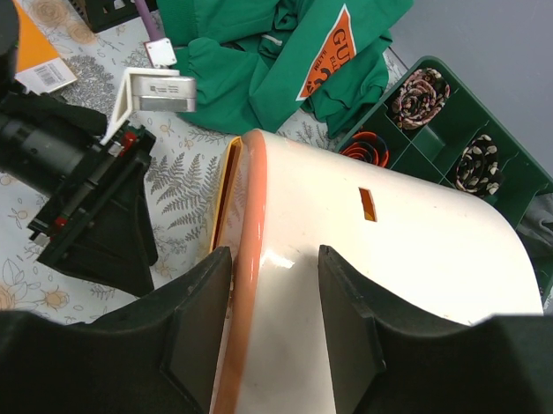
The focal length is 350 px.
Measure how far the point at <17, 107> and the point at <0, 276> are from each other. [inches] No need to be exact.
8 in
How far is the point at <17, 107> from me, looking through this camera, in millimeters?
216 mm
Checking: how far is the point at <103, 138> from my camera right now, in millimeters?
228 mm
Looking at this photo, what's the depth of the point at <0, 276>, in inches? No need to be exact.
13 in
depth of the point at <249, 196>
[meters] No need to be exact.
0.15 m
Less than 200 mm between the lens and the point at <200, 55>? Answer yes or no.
no
